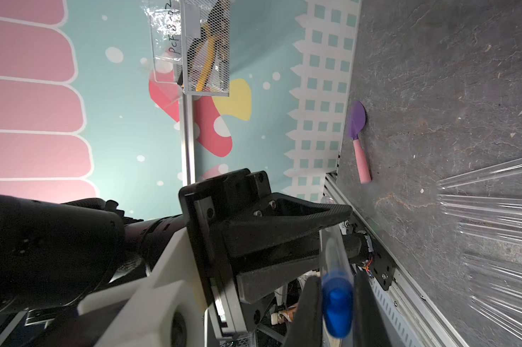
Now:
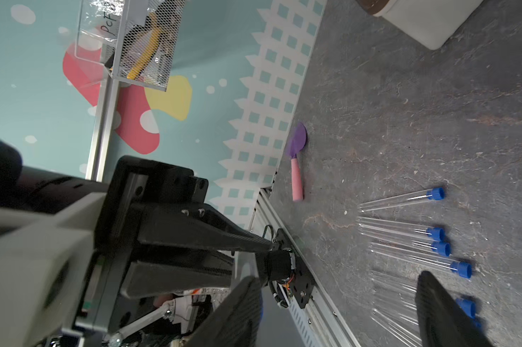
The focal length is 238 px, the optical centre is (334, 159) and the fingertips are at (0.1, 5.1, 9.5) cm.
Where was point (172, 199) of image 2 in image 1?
[242, 204]
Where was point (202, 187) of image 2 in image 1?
[262, 180]
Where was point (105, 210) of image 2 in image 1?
[192, 240]
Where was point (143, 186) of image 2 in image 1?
[212, 207]
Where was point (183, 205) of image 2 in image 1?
[254, 206]
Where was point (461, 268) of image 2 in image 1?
out of view
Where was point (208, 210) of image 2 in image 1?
[278, 199]
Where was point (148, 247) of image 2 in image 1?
[244, 257]
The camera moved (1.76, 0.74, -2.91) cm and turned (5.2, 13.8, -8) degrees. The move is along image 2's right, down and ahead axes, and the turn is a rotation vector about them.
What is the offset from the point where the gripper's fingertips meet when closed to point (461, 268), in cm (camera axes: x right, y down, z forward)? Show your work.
Match in image 1: out of view, so can't triangulate
Estimated depth ≈ 27.6 cm
Right of the camera ≈ 14.7 cm
Down from the camera ≈ 11.8 cm
From the fingertips = (right, down, depth) - fingertips = (14.7, 11.8, 27.6) - (0.1, 5.1, 9.5) = (14.6, 6.7, 18.1) cm
Between the fingers? no
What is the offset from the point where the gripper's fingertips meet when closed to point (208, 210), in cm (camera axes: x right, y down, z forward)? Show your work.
Match in image 1: (278, 199)
Lens distortion: small
Without the rotation = (278, 199) rotated by (-5.2, -13.8, 8) degrees = (203, 213)
Disparity in x = 203 - 208 = -5 px, too small to triangulate
Estimated depth ≈ 19.3 cm
Right of the camera ≈ -10.2 cm
Down from the camera ≈ 3.9 cm
From the fingertips = (right, down, depth) - fingertips = (-10.2, 3.9, 19.3) - (0.1, 5.1, 9.5) = (-10.3, -1.2, 9.8) cm
Between the fingers? no
